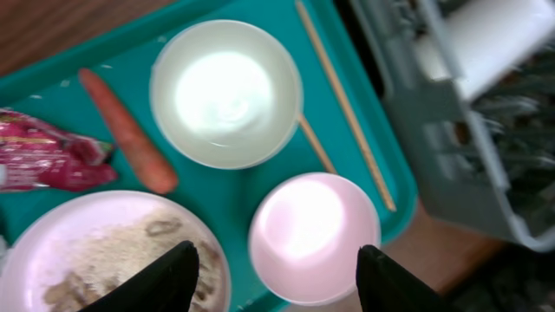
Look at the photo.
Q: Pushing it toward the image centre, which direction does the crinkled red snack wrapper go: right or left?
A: Right
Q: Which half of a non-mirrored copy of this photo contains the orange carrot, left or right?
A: Left
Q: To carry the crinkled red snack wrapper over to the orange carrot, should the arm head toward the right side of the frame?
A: Yes
